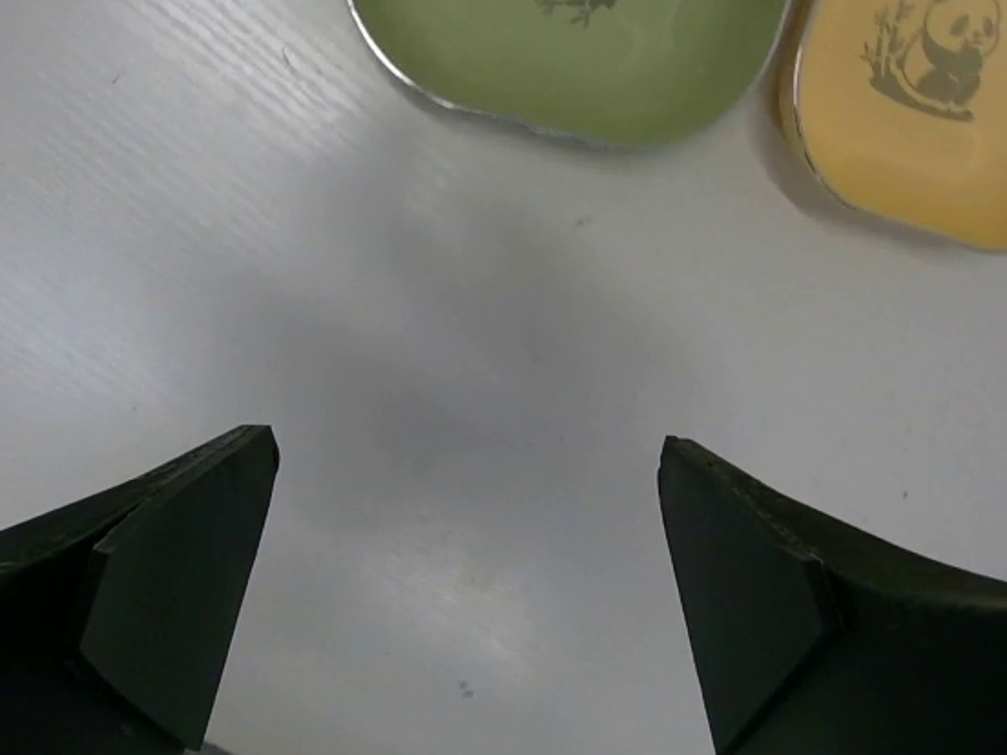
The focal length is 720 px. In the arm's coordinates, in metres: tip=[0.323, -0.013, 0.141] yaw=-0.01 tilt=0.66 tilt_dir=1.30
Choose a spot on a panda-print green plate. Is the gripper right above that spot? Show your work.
Panda-print green plate: pixel (593, 33)
Where the gripper would land: (409, 332)
Error right in the image ≈ 0.066 m
Error up in the image ≈ 0.107 m
Image right, in the arm's axes = (cos(yaw), sin(yaw)) = (cos(-0.01), sin(-0.01)) = (1.000, -0.010)
Image up, in the arm's axes = (-sin(yaw), cos(yaw)) = (0.010, 1.000)
Move = error right × image right + error up × image up = 0.066 × (1.000, -0.010) + 0.107 × (0.010, 1.000) = (0.067, 0.106) m
Target = tip + move = (0.323, -0.013) + (0.067, 0.106) = (0.390, 0.093) m
Length of the move = √(0.067² + 0.106²) = 0.125 m
Lined up (within 0.02 m)? 0.125 ≥ 0.02, so no
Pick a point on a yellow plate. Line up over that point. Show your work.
Yellow plate: pixel (931, 75)
Where the gripper would land: (409, 332)
Error right in the image ≈ 0.203 m
Error up in the image ≈ 0.098 m
Image right, in the arm's axes = (cos(yaw), sin(yaw)) = (cos(-0.01), sin(-0.01)) = (1.000, -0.010)
Image up, in the arm's axes = (-sin(yaw), cos(yaw)) = (0.010, 1.000)
Move = error right × image right + error up × image up = 0.203 × (1.000, -0.010) + 0.098 × (0.010, 1.000) = (0.204, 0.096) m
Target = tip + move = (0.323, -0.013) + (0.204, 0.096) = (0.527, 0.083) m
Length of the move = √(0.204² + 0.096²) = 0.225 m
Lined up before the move (within 0.02 m)? 0.225 ≥ 0.02, so no
